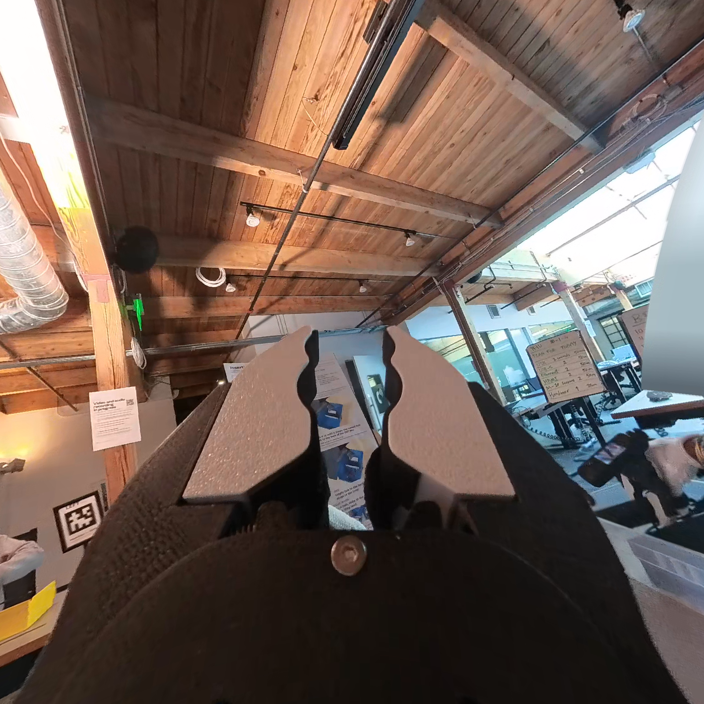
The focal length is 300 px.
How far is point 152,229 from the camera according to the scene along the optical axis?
288.6cm

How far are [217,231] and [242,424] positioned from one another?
3.63m

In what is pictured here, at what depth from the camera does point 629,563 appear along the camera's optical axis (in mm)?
494

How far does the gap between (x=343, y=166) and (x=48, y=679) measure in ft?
11.03

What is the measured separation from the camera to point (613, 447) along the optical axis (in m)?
0.53

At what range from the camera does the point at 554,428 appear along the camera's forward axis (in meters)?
3.94

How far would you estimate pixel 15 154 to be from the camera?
193.1cm

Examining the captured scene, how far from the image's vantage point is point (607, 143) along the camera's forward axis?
10.893 feet

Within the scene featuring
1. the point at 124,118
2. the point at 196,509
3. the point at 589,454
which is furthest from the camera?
the point at 589,454

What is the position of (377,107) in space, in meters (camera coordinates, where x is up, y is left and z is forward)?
(1.989, -0.204, 2.404)

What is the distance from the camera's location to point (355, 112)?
6.367 feet

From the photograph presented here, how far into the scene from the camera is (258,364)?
10.2 cm

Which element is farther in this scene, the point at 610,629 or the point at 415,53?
the point at 415,53

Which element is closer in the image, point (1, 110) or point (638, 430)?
point (638, 430)

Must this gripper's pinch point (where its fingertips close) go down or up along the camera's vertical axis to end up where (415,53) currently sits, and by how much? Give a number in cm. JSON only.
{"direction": "up", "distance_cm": 213.1}

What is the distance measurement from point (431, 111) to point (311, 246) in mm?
1921

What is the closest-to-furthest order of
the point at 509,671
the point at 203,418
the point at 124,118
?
the point at 509,671
the point at 203,418
the point at 124,118

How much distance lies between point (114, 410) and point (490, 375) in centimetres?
479.7

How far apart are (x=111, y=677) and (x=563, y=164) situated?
5055mm

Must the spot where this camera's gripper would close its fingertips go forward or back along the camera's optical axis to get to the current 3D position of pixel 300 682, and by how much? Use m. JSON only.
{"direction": "back", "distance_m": 0.106}

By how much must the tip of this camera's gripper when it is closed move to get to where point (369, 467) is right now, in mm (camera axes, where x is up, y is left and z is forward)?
(-174, -26, 278)

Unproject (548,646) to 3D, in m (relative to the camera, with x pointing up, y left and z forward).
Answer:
(-0.040, -0.027, 0.040)

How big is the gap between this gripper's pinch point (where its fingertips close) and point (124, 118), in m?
2.67

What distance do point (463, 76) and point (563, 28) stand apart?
0.78 metres

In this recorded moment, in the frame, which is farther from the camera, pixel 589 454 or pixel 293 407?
pixel 589 454

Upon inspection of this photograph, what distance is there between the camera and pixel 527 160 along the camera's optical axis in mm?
3543

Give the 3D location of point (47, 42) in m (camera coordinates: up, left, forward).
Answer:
(1.179, 1.160, 1.125)
